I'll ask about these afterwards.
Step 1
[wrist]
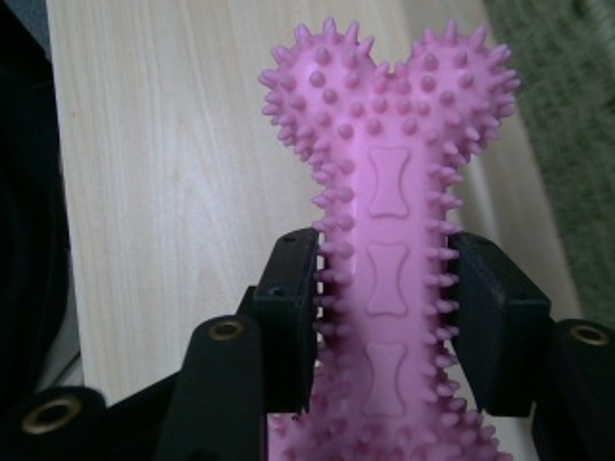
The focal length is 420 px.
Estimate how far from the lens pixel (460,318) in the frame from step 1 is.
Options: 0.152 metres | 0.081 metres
0.081 metres
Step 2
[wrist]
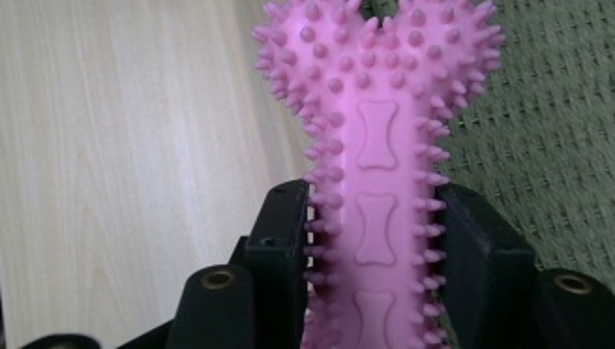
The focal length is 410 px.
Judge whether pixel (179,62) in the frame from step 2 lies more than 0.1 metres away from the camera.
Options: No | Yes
Yes
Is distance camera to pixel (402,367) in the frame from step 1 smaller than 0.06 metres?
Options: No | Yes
No
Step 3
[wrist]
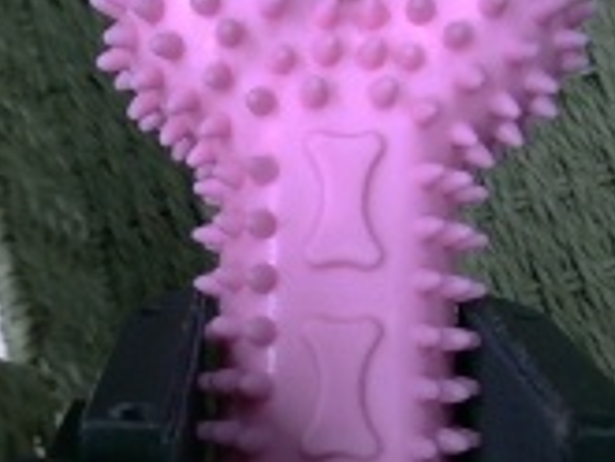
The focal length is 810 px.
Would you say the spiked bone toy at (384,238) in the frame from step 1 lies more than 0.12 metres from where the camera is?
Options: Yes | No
No
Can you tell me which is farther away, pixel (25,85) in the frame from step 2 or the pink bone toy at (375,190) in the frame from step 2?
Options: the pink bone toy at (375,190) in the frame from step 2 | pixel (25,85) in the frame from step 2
pixel (25,85) in the frame from step 2
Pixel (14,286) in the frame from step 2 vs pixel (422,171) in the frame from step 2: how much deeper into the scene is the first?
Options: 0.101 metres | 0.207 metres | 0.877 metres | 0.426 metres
0.207 metres
